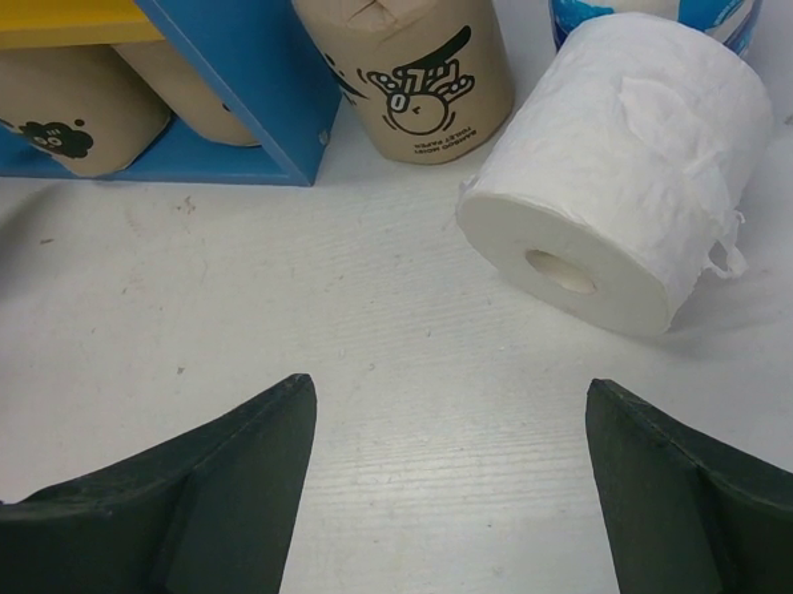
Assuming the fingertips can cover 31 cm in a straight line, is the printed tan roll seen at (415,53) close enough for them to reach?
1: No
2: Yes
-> 2
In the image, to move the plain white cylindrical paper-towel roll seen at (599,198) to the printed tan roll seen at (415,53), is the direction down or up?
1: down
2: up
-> 2
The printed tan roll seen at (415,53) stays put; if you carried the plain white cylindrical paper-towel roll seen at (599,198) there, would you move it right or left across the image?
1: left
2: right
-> 1
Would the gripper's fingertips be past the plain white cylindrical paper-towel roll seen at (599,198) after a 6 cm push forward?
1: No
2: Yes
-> 1
